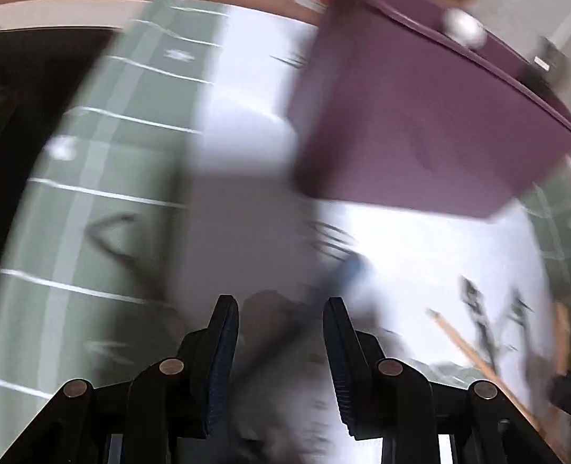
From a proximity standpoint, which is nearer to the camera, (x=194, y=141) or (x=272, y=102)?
(x=194, y=141)

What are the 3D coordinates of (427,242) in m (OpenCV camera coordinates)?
(0.088, 0.007, 0.189)

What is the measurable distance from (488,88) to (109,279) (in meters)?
0.176

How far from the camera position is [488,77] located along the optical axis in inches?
3.92

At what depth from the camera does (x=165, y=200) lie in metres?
0.147

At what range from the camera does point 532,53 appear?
27.4 centimetres

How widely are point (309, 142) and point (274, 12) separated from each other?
19.5 centimetres

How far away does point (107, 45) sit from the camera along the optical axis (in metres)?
0.177

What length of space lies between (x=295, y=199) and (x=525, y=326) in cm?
19.8

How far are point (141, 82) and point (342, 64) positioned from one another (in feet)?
0.418

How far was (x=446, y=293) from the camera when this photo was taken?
0.580ft

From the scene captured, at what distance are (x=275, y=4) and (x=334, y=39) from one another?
0.604 ft

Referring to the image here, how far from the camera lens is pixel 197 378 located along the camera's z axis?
74 mm

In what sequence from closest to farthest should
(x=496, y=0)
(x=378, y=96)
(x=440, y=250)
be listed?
(x=378, y=96), (x=440, y=250), (x=496, y=0)

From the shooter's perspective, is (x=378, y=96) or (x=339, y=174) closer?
(x=378, y=96)

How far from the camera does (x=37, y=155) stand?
0.421ft

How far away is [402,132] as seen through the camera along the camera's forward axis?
5.09 inches

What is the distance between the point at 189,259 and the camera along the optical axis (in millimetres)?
139

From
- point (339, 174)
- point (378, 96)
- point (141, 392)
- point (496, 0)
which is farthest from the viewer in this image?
point (496, 0)

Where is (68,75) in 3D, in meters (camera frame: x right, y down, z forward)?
(-0.138, -0.099, 0.156)

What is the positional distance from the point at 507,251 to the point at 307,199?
174mm

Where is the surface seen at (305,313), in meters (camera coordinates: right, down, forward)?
(0.009, 0.037, 0.145)
